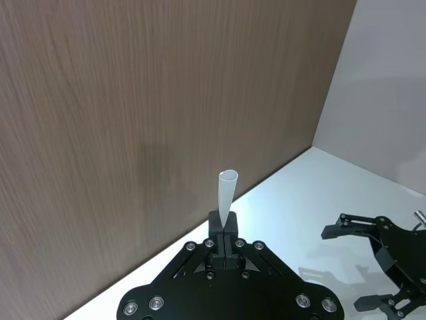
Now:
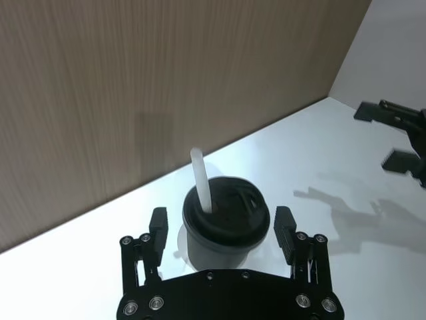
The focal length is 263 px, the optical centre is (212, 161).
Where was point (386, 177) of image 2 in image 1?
hidden
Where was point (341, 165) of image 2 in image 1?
[328, 215]
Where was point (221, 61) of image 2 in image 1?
[211, 148]
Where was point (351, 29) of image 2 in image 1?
[323, 93]
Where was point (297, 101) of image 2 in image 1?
[284, 157]
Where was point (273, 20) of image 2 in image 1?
[252, 109]
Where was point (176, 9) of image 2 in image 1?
[173, 126]
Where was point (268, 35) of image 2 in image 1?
[249, 119]
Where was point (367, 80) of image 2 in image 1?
[344, 132]
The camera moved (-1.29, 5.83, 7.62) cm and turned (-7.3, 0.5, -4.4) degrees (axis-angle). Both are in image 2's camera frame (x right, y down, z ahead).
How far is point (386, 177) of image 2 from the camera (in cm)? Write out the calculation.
Match in image 1: hidden, so can't triangulate
Depth ≈ 52.3 cm
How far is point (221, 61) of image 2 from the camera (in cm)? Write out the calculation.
Match in image 1: (211, 148)
Lens distortion: small
Without the rotation = (211, 148) rotated by (7.3, -0.5, 4.4) degrees = (211, 114)
Parallax in y = 114 - 61 = 53 px
Pixels from centre = 114 - 161 = -47 px
Depth = (focal length · move down - pixels from centre · move ahead) / parallax = (263 · 5.83 - (-47) · 7.62) / 53 = (1533.29 - (-358.14)) / 53 = 1891.43 / 53 = 35.7 cm
